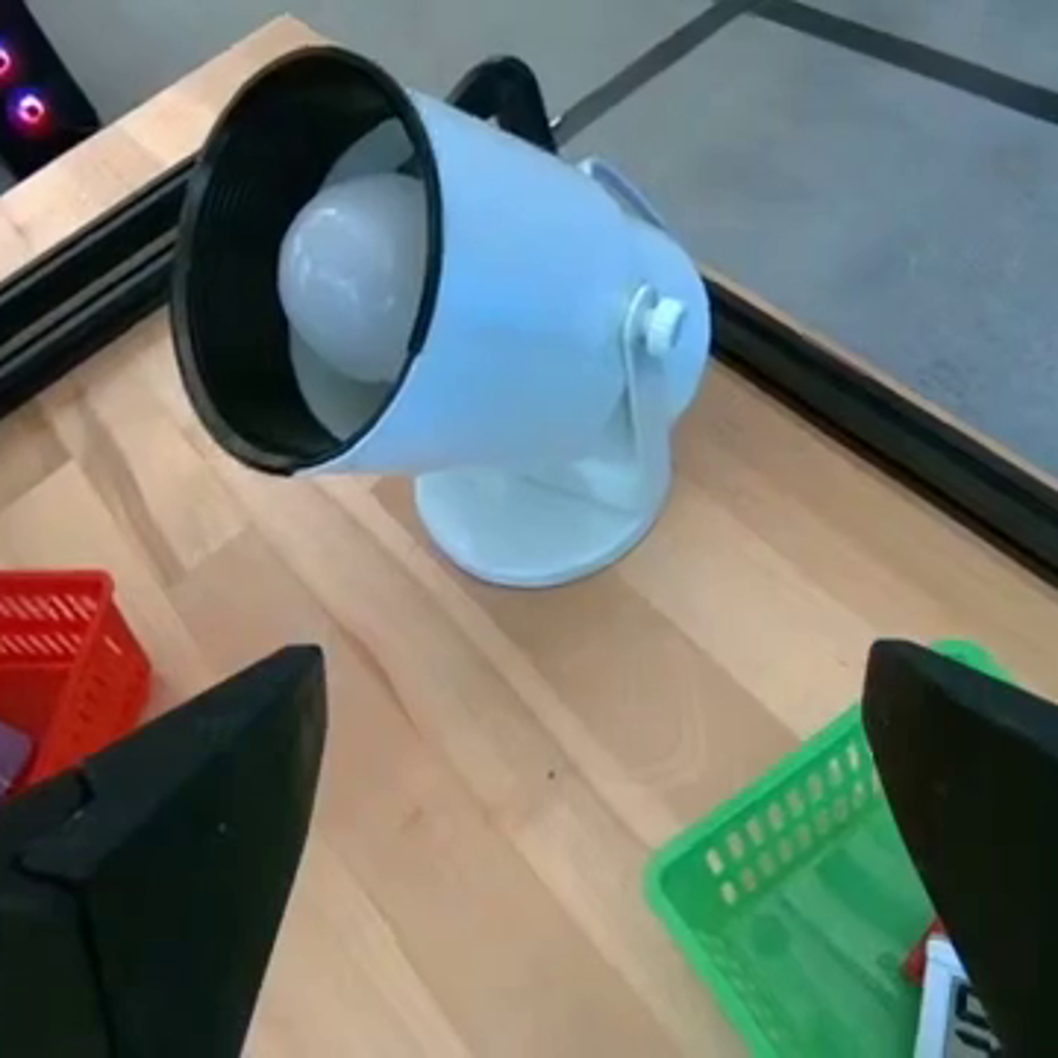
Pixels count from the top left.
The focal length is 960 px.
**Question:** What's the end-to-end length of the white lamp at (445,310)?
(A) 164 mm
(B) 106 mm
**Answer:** A

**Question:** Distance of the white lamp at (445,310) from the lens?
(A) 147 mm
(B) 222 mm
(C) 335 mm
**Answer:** B

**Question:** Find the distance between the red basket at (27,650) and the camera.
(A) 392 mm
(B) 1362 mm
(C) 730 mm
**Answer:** A

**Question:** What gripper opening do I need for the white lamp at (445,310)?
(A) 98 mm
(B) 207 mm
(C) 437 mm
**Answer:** A

